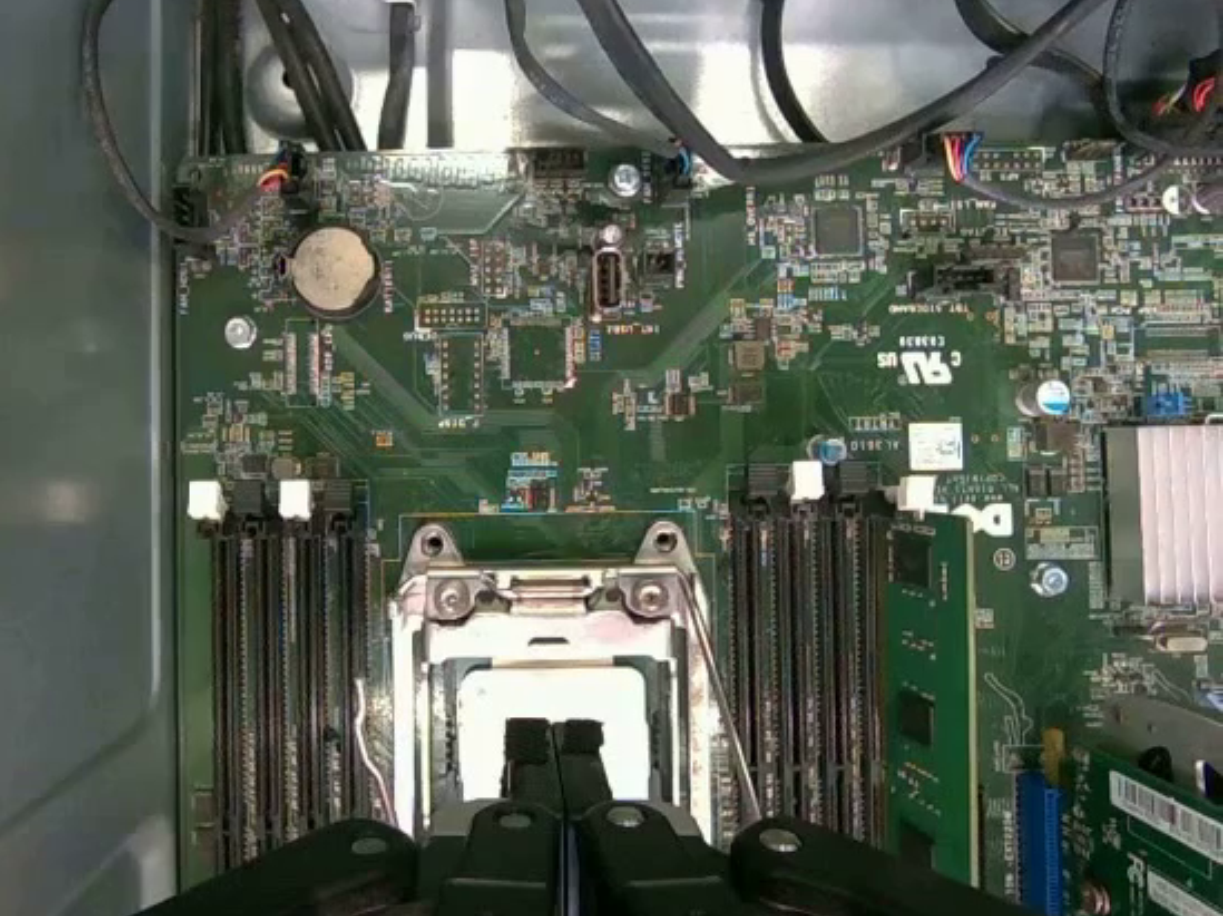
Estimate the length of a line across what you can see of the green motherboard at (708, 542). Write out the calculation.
Actual size ≈ 22.6 cm
Opposite edges: (182, 539), (1149, 545)
Size in the image = √((1149 − 182)² + (545 − 539)²) = 967 px
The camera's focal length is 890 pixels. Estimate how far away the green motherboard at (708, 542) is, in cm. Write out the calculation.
Distance = focal length × actual size / size in the image = 890 × 22.6 / 967 = 20.8 cm
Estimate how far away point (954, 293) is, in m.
0.21
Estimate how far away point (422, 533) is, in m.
0.21
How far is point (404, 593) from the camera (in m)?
0.21
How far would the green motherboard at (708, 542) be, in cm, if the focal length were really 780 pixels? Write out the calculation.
Distance = focal length × actual size / size in the image = 780 × 22.6 / 967 = 18.2 cm
